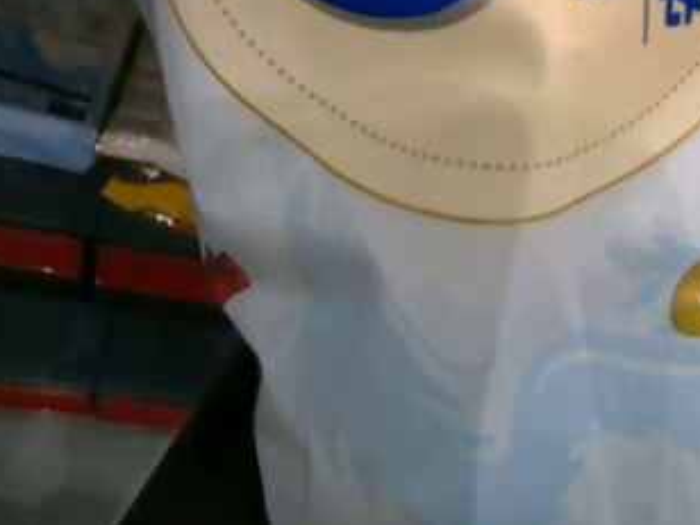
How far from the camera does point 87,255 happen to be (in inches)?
27.62

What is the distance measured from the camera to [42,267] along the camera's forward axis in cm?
70.0

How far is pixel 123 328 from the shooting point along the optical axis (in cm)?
105.3

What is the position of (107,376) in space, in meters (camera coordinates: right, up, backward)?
(-0.315, -0.151, -1.031)

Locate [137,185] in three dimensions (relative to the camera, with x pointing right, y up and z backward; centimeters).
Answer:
(-18.9, 7.0, -70.7)

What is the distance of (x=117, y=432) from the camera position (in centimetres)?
106.9

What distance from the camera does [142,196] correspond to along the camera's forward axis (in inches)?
27.86

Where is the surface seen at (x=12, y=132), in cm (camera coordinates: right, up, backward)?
(-28.2, 11.0, -67.6)

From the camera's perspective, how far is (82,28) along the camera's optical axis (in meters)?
0.717

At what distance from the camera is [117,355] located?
1041 millimetres

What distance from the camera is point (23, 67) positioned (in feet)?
2.248

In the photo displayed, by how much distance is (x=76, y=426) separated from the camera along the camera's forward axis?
106.1cm
